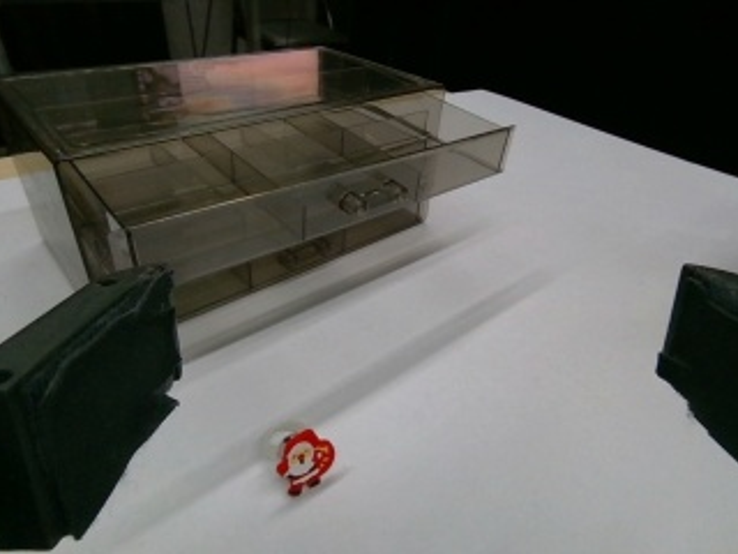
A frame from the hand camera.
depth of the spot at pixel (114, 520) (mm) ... 190
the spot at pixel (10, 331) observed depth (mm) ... 267
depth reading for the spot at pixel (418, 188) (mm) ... 263
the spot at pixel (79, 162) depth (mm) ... 208
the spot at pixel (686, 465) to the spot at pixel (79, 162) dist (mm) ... 298
